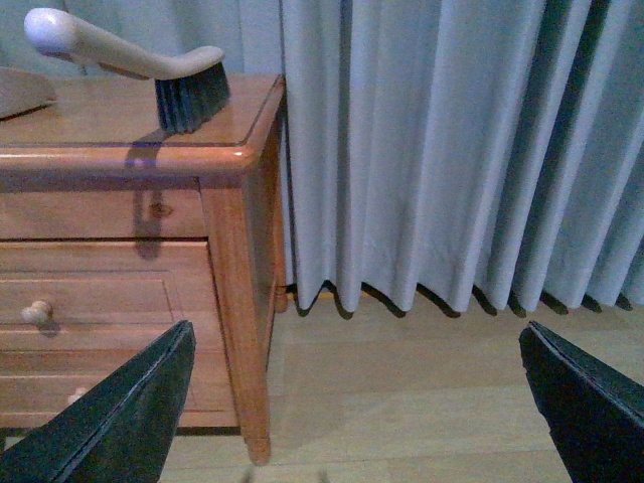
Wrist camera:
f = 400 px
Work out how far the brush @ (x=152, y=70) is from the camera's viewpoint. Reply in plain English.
Roughly 33.3 cm from the viewpoint.

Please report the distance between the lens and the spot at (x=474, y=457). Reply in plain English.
Looks like 65.0 cm.

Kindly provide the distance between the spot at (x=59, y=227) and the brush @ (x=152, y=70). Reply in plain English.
I get 19.2 cm.

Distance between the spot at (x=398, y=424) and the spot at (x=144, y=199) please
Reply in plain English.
Best guess: 57.1 cm.

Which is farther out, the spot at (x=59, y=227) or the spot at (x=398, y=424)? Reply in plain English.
Looks like the spot at (x=398, y=424).

